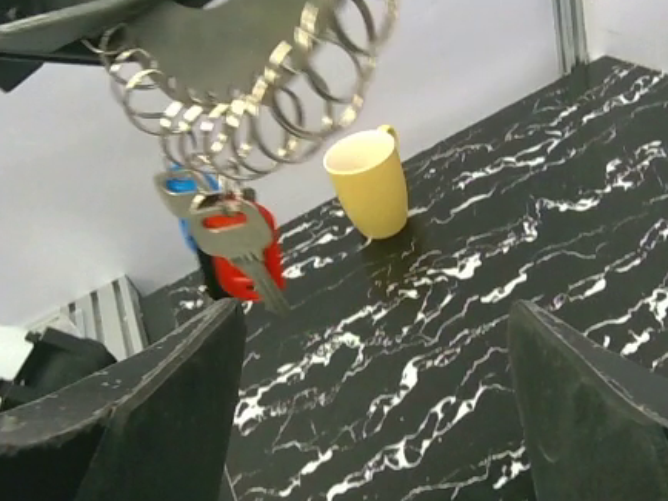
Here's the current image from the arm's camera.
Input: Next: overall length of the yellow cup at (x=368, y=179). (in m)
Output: ~0.123m
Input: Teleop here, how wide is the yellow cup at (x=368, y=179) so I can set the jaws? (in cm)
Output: ~7.5cm
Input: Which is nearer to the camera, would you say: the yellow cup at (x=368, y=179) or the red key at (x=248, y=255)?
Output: The red key
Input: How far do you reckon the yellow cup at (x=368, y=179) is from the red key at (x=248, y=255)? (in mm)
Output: ~438mm
